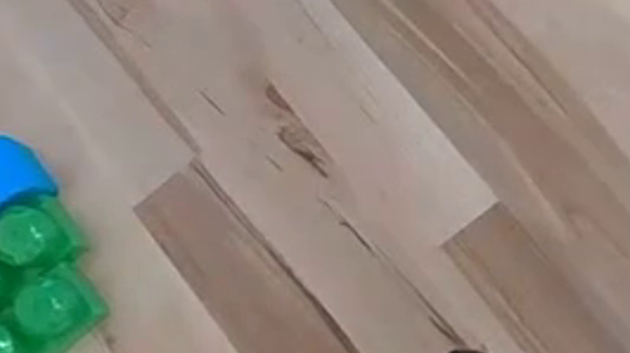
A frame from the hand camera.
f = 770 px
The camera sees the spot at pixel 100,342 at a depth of 352 mm.
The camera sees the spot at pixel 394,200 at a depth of 351 mm.
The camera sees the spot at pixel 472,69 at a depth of 357 mm.
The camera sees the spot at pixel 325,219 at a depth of 352 mm.
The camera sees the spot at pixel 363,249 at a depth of 349 mm.
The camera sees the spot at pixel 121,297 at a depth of 355 mm.
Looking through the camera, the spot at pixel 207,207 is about 358 mm away.
